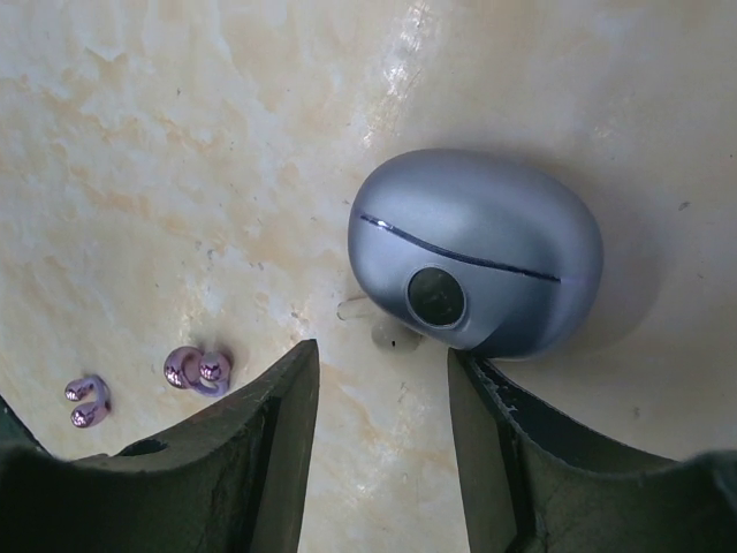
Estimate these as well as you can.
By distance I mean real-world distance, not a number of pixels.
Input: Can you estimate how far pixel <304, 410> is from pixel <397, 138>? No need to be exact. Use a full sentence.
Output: The Euclidean distance from pixel <397, 138> to pixel <304, 410> measures 8 centimeters.
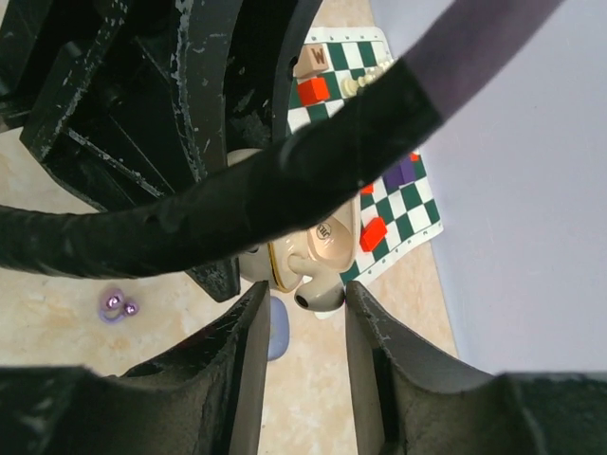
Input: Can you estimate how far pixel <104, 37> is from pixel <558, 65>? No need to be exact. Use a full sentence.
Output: The Euclidean distance from pixel <558, 65> to pixel <104, 37> measures 58 centimeters.
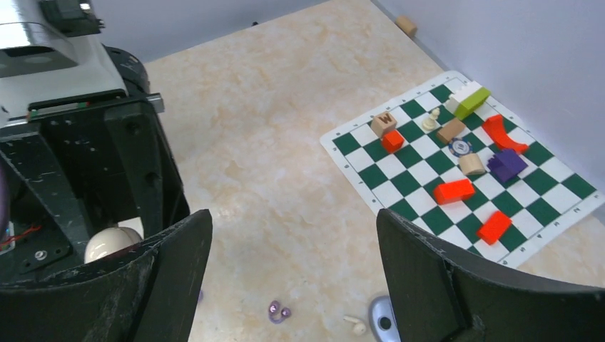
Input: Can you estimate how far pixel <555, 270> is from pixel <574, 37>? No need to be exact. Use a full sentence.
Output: The Euclidean distance from pixel <574, 37> to pixel <555, 270> measures 33 centimeters.
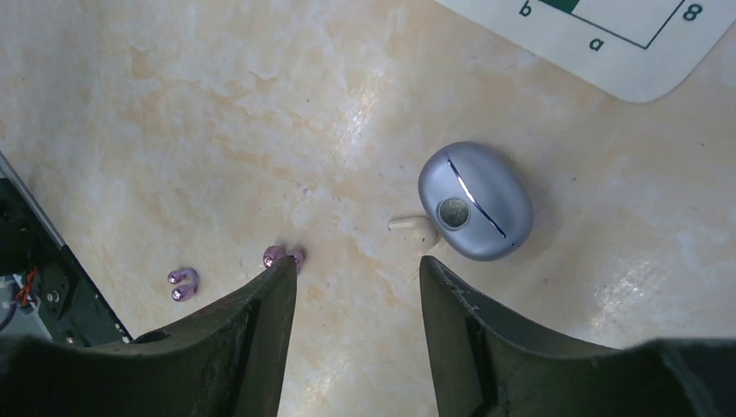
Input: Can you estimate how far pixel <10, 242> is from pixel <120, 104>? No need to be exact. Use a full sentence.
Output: The Euclidean distance from pixel <120, 104> to pixel <10, 242> measures 24 centimeters.
